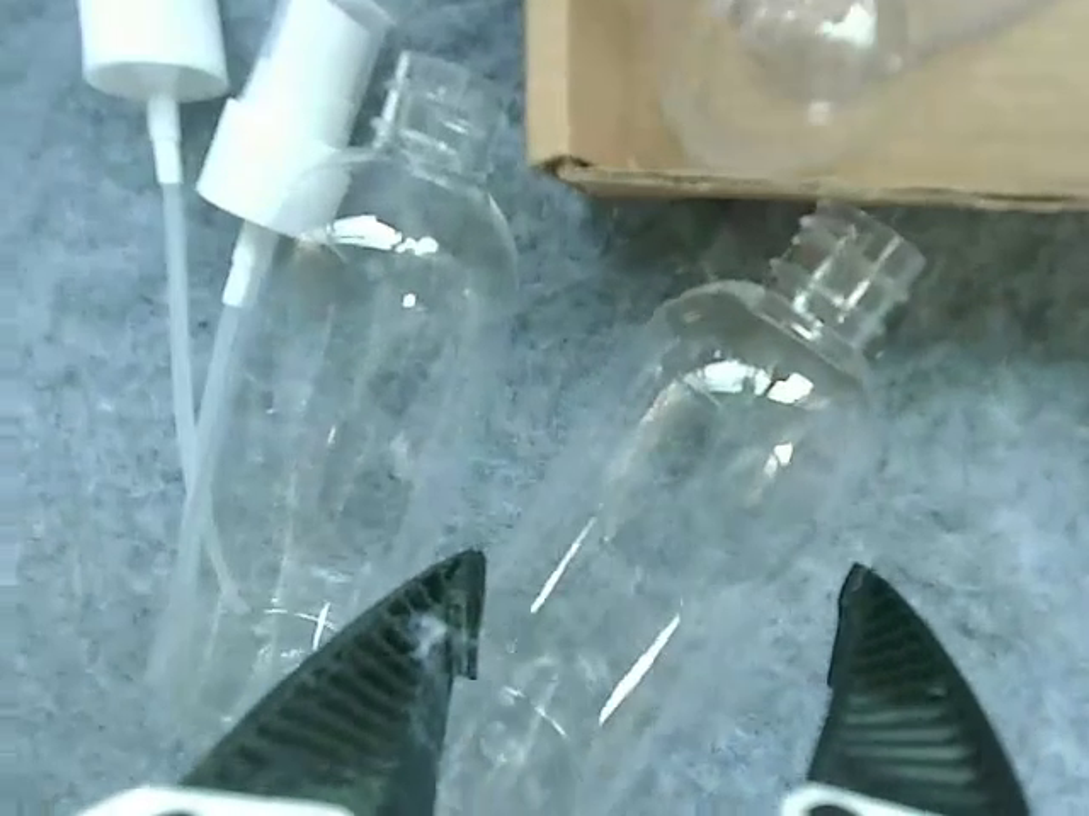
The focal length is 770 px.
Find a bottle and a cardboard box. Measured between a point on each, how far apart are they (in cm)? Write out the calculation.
Bottle: pixel (686, 493), depth ≈ 14.0 cm
Cardboard box: pixel (989, 123), depth ≈ 11.5 cm
Difference across the image ≈ 7.1 cm
Depth difference = 14.0 − 11.5 = 2.5 cm
Straight-line distance = √(difference across the image² + depth difference²) = √(7.1² + 2.5²) = 7.5 cm
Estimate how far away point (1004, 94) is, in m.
0.11
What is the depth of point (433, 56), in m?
0.13
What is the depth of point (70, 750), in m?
0.18
